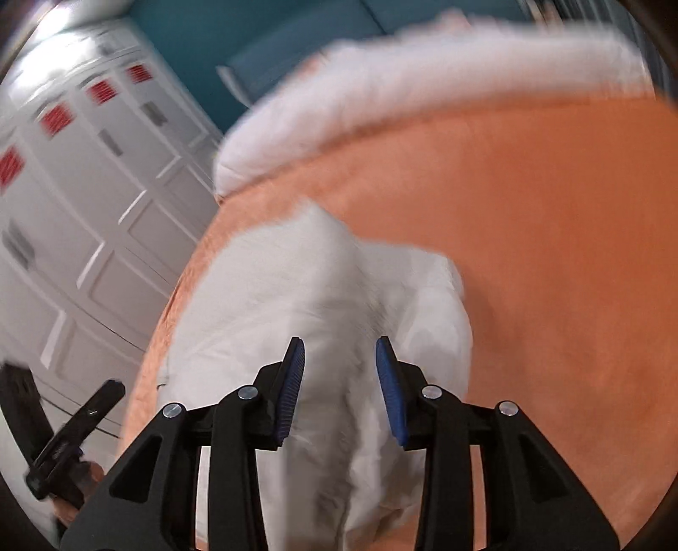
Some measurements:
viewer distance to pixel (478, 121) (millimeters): 429
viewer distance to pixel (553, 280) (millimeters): 195
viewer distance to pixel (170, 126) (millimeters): 1284
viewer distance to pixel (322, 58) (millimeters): 932
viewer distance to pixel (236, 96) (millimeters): 1266
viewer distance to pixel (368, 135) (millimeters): 611
